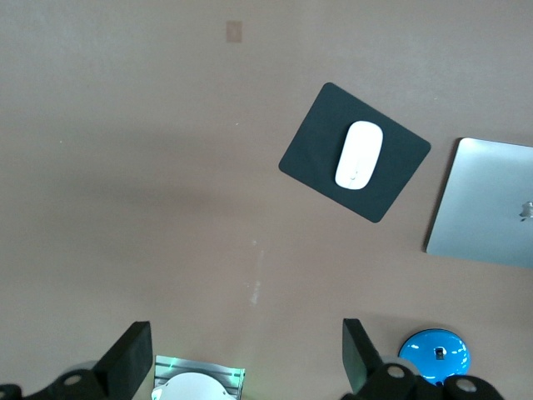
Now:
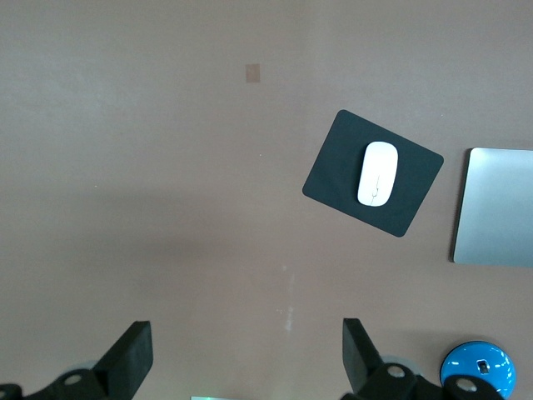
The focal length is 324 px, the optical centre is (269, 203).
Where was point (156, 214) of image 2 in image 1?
[125, 177]
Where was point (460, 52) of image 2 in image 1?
[466, 29]
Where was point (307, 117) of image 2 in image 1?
[290, 87]
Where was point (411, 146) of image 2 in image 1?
[398, 129]
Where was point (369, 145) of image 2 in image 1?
[353, 124]
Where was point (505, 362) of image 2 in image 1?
[462, 349]
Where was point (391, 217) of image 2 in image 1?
[368, 202]
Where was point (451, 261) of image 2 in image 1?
[424, 251]
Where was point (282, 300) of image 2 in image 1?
[250, 274]
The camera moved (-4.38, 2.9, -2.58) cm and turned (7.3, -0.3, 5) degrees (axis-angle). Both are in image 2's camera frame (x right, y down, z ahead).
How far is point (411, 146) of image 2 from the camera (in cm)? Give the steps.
Same point in image 1: (398, 129)
Lens distortion: small
Without the rotation = (398, 129) rotated by (-7.3, 0.3, -5) degrees = (392, 161)
Disparity in x = 392 − 411 = -19 px
Pixels from centre = 392 − 269 = 123 px
Depth = (focal length × move right − pixels from centre × move ahead) ÷ disparity = (324 × (-4.38) − 123 × (-2.58)) ÷ (-19) = (-1419.12 − (-317.34)) ÷ (-19) = -1101.78 ÷ (-19) = 58.0 cm
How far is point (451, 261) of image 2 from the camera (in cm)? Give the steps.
Same point in image 1: (424, 251)
Lens distortion: small
Without the rotation = (424, 251) rotated by (-7.3, 0.3, -5) degrees = (436, 280)
Disparity in y = 280 − 261 = 19 px
Pixels from centre = 280 − 203 = 77 px
Depth = (focal length × move down − pixels from centre × move ahead) ÷ disparity = (324 × 2.9 − 77 × (-2.58)) ÷ 19 = (939.6 − (-198.66)) ÷ 19 = 1138.26 ÷ 19 = 59.9 cm
